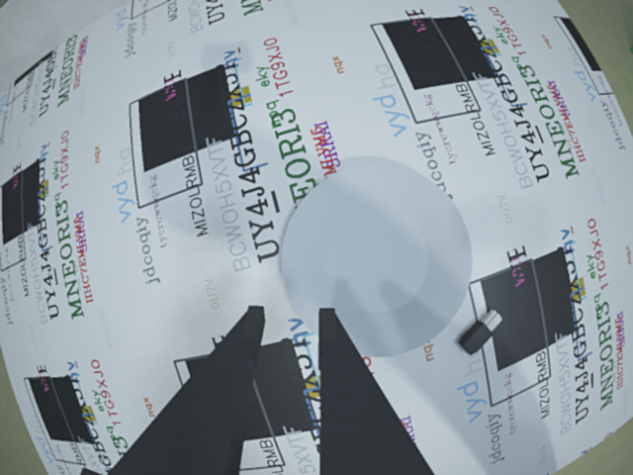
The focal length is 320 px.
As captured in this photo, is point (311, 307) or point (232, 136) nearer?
point (311, 307)

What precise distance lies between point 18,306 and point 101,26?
39.4cm

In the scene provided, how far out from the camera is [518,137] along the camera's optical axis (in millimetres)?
257

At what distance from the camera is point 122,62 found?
0.293 m

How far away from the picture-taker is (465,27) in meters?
0.271

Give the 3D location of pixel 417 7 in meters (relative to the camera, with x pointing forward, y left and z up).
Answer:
(0.276, -0.112, 0.254)

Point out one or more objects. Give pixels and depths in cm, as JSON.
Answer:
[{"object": "plate", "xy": [378, 257], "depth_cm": 25.1}, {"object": "plug", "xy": [480, 332], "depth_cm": 23.1}]

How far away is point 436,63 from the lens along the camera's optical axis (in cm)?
26.8

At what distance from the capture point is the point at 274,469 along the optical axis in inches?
9.56

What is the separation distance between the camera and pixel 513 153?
25.6cm

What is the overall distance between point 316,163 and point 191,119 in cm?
13.2

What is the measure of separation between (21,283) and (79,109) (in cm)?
23.1

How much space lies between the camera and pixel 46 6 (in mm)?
235

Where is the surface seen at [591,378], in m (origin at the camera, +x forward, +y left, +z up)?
(0.228, -0.298, -0.152)

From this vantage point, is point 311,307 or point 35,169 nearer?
point 311,307

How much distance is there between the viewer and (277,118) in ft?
0.891

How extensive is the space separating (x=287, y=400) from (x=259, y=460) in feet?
0.245
